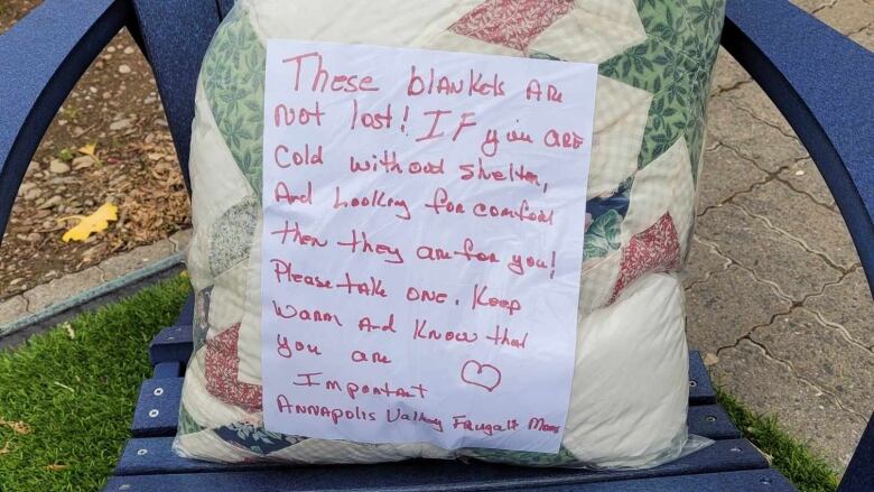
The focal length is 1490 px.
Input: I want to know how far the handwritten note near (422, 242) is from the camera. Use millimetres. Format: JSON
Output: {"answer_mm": 1007}
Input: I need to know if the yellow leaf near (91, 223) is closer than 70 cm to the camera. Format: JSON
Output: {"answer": false}
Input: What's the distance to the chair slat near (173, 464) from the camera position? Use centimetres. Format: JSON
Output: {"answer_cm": 108.6}
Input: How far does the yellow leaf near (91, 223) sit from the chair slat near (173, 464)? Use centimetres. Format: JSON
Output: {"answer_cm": 66.0}
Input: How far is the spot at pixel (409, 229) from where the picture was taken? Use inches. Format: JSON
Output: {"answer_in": 39.6}
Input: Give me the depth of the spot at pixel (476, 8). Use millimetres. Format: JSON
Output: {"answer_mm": 997}
